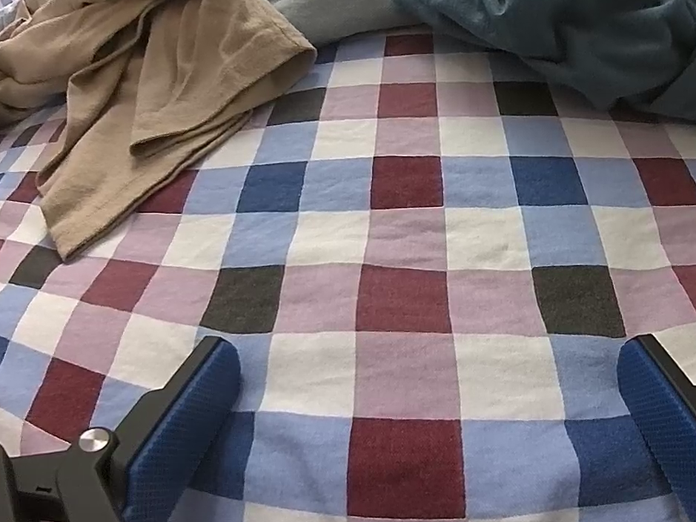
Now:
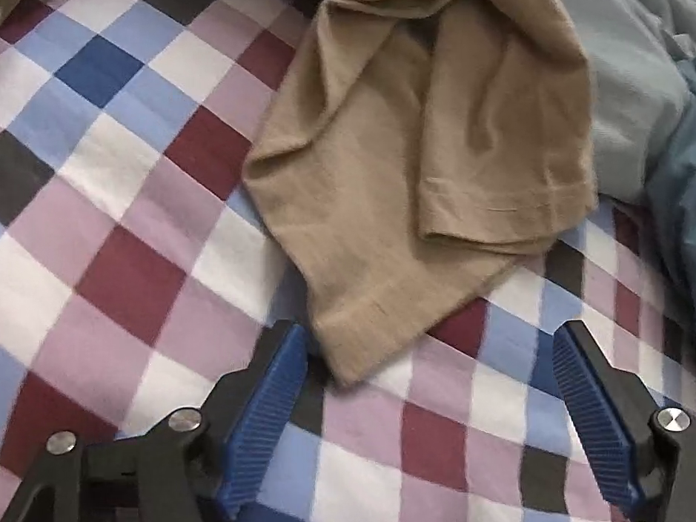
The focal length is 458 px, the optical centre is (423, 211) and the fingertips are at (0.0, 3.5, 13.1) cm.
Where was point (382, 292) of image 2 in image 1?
[101, 198]
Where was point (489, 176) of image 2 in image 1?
[191, 91]
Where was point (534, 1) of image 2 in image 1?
out of view
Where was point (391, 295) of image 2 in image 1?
[106, 197]
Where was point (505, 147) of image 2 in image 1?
[198, 66]
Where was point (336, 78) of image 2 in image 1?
[82, 110]
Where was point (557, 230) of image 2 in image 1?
[245, 85]
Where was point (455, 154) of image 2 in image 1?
[155, 96]
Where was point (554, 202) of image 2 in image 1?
[232, 68]
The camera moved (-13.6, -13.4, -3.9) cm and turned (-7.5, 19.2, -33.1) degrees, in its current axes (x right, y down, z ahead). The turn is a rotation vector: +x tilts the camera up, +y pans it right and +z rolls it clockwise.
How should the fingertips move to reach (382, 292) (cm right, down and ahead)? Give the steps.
Match in image 1: (101, 198)
Lens distortion: too large to triangulate
Depth ≈ 14.0 cm
Right of the camera = (x − centre x) × depth / focal length = (382 − 423) × 14.0 / 458 = -1.3 cm
Down from the camera = (y − centre y) × depth / focal length = (292 − 211) × 14.0 / 458 = 2.5 cm
From the fingertips = (right, down, depth) − fingertips = (-1.3, 2.5, 14.0) − (0.0, 3.5, 13.1) = (-1.3, -1.0, 0.9) cm
Between the fingers? maybe
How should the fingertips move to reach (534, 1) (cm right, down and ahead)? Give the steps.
Match in image 1: out of view, so can't triangulate
Depth ≈ 17.2 cm
Right of the camera ≈ 4.6 cm
Down from the camera ≈ -8.8 cm
From the fingertips = (right, down, depth) − fingertips = (4.6, -8.8, 17.2) − (0.0, 3.5, 13.1) = (4.6, -12.3, 4.1) cm
Between the fingers? no
